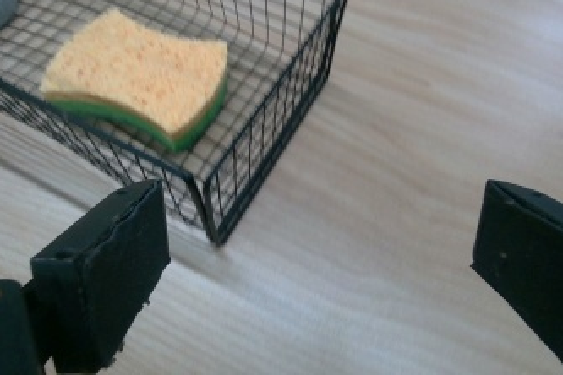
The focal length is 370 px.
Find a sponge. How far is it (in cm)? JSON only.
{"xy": [137, 71], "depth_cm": 21.8}
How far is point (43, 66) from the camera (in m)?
0.25
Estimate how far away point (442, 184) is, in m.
0.23
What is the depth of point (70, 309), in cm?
6.1
